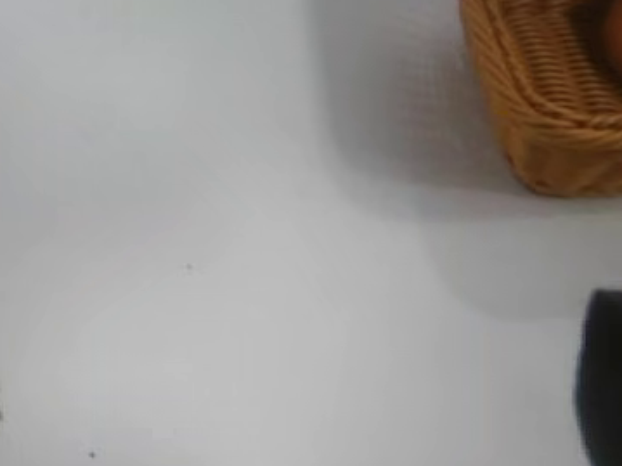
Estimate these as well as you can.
- closer: the point at (87, 245) or the point at (584, 51): The point at (87, 245).
- the point at (80, 414) camera range: 0.381 meters.
- estimated depth of the point at (274, 40): 0.517 meters.
- the point at (475, 196) distance from lens: 0.461 meters.
- the point at (352, 106) depth: 0.491 meters.
- camera depth of the point at (45, 163): 0.454 meters.
- Distance (the point at (352, 106), the point at (45, 163)): 0.166 meters.
